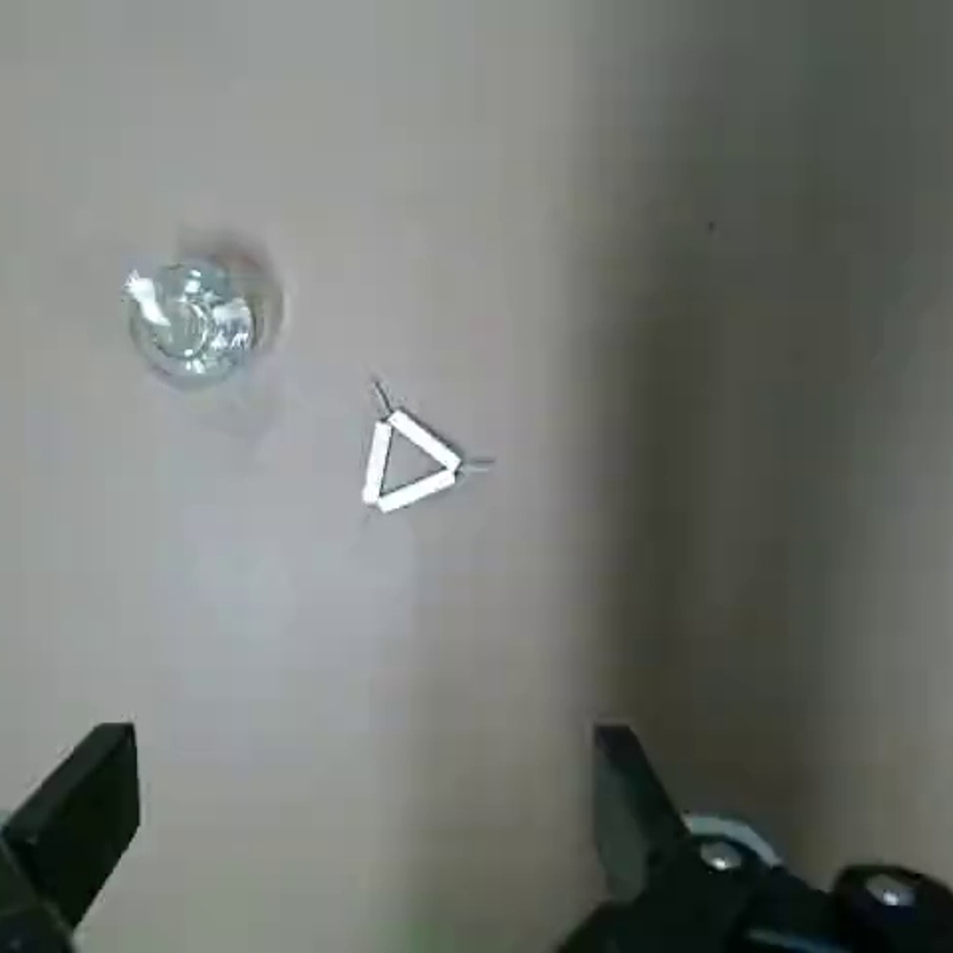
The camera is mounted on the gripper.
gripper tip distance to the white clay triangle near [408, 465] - 382 mm.
